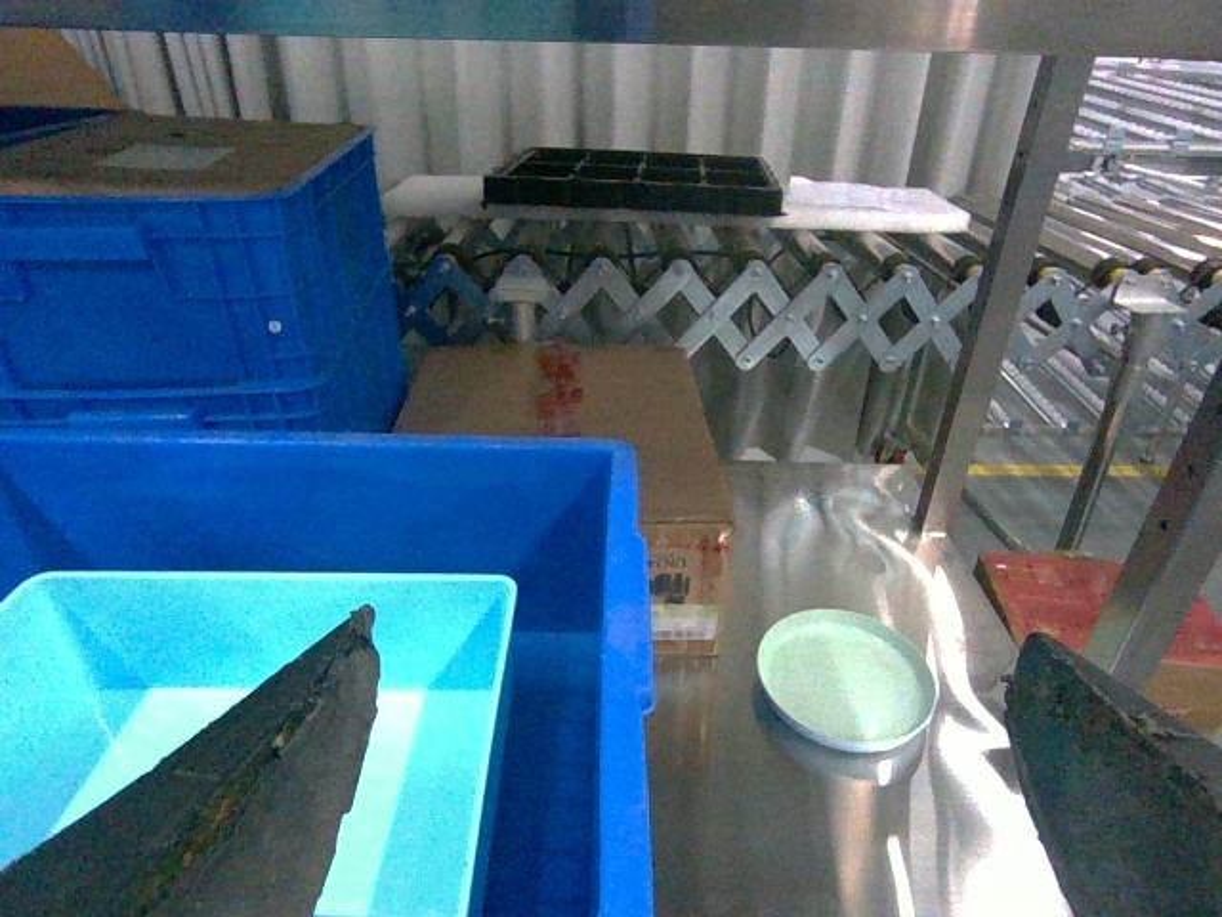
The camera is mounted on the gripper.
### Assuming the camera doesn't move, which way should the round pale plate at x=842, y=677 be pushed sideways so it sits in the horizontal centre of the image?
Left.

### Is the width of the round pale plate at x=842, y=677 under 25 cm?
Yes.

### left or right: which way must the ribbed blue crate at x=210, y=314 shift to be centred horizontally in the frame?
Right.

### Down or up: in the picture, where is the round pale plate at x=842, y=677 compared with the ribbed blue crate at x=210, y=314?
Down.

